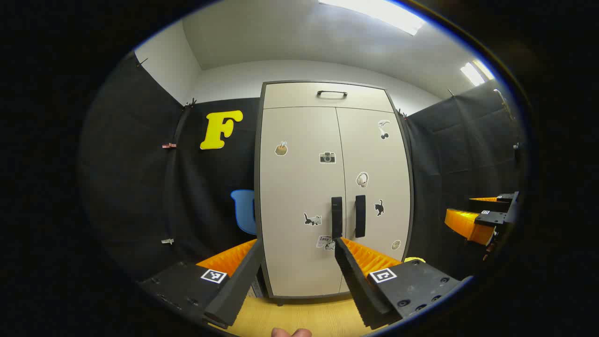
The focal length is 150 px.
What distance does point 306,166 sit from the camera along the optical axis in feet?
1.45

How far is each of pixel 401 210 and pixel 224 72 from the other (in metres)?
2.37

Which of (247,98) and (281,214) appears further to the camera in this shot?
(247,98)

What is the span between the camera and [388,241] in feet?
1.29

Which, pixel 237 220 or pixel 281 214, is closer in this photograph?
pixel 281 214

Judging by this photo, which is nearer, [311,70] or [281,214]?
[281,214]

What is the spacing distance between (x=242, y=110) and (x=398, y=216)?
3.721 ft

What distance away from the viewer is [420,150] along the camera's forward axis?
0.81 metres

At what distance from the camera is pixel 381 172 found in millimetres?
436

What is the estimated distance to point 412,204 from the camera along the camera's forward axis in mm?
403

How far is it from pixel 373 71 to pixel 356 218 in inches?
102.67

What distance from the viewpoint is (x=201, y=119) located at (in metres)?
0.87

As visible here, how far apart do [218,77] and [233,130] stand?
52.86 inches

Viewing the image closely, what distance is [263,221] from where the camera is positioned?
414mm

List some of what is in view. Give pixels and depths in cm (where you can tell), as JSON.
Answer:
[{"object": "shoe cabinet", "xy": [333, 187], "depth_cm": 43.1}, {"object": "pale wooden floor", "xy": [299, 316]}, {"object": "dark handle", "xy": [332, 93], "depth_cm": 50.6}]

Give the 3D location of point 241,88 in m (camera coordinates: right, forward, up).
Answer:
(-0.669, 1.429, 1.097)

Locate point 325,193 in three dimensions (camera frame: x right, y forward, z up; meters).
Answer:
(0.078, 0.428, -0.076)

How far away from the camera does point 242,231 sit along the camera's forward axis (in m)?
0.80
